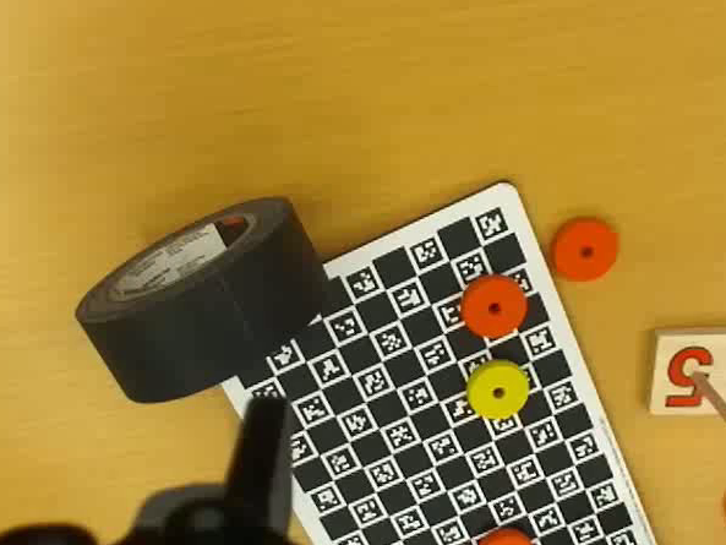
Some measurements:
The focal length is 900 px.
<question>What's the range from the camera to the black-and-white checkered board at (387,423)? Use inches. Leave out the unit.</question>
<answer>21.3</answer>
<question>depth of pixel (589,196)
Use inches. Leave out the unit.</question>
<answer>20.0</answer>
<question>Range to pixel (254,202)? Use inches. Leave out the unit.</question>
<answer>19.8</answer>
